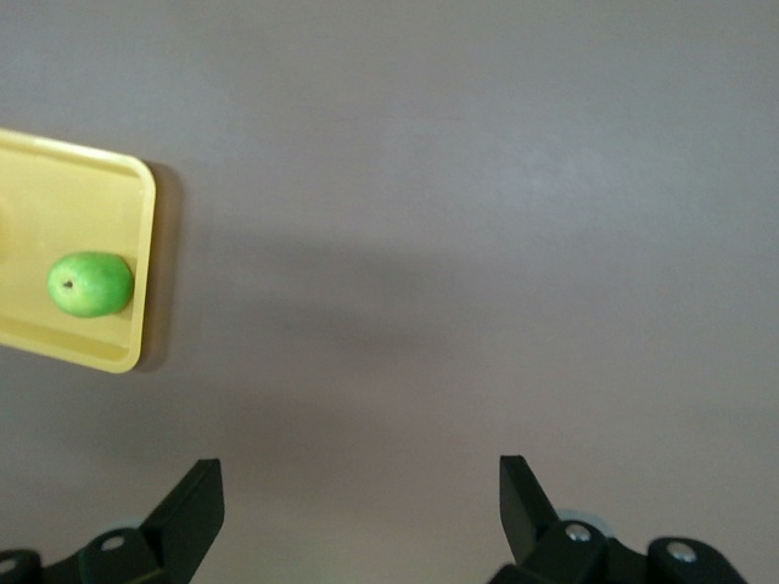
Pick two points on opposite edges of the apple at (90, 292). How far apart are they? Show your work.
Actual size ≈ 7.5 cm
Edge pixels: (90, 252), (90, 316)
Size in the image = 316 - 252 = 64 px
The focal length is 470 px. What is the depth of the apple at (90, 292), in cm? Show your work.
Distance from the camera = focal length * actual size / size in the image = 470 * 7.5 / 64 = 55.1 cm
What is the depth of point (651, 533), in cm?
53.8
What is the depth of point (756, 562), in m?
0.525
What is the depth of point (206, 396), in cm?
60.0
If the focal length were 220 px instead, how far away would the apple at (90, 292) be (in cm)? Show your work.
Distance from the camera = focal length * actual size / size in the image = 220 * 7.5 / 64 = 25.8 cm
